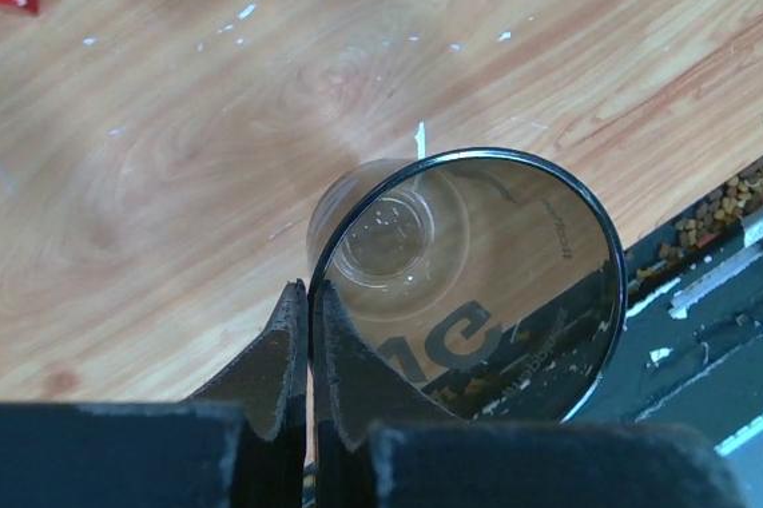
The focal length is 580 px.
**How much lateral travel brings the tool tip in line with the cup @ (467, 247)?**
Right by 5.3 centimeters.

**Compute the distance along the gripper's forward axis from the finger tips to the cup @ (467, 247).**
4.1 centimeters.

